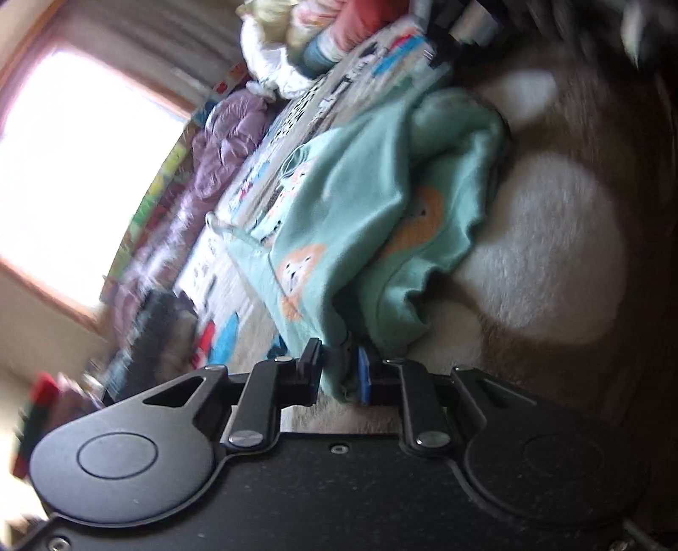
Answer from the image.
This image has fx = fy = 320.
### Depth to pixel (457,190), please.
15 centimeters

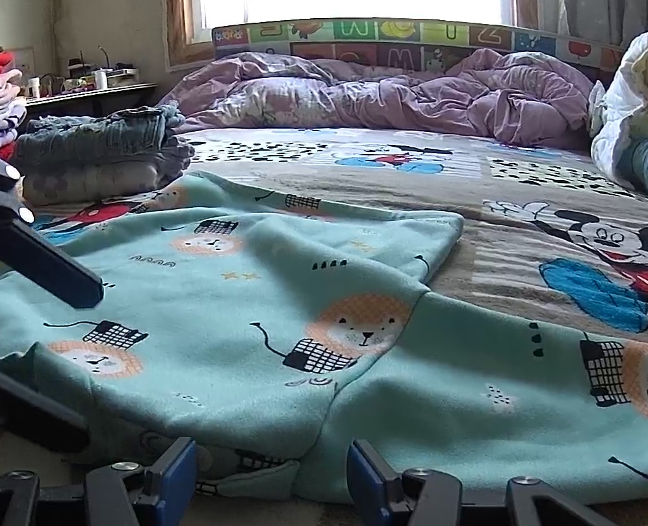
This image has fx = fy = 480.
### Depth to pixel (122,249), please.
38 centimeters

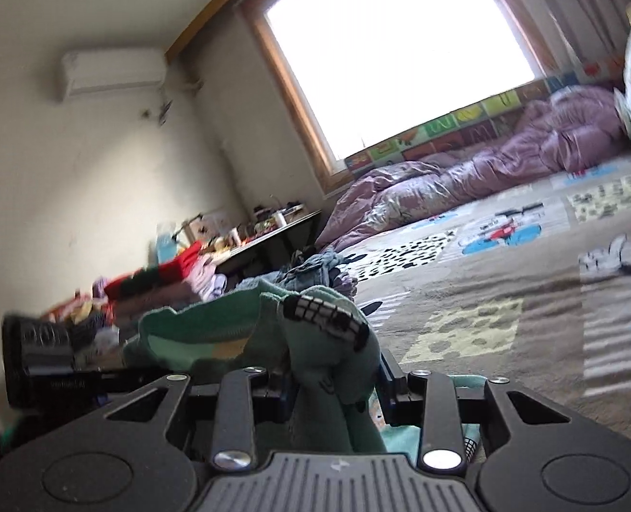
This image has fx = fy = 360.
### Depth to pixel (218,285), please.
77 centimeters

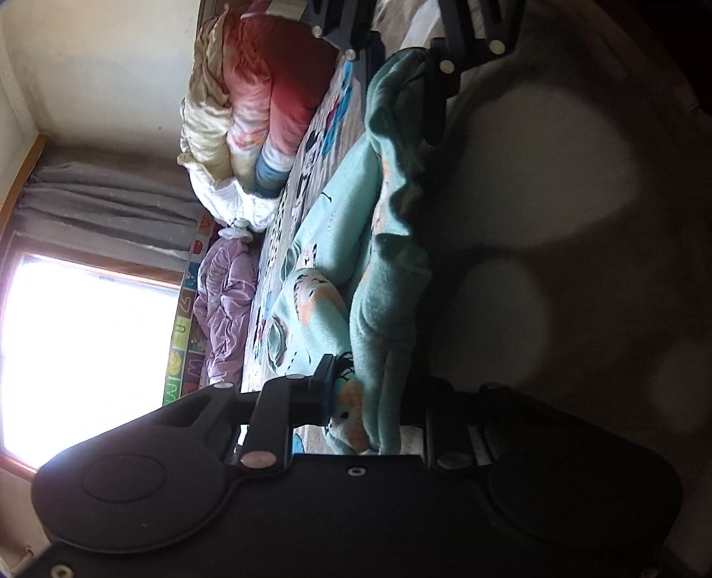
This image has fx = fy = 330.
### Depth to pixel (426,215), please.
17 centimeters

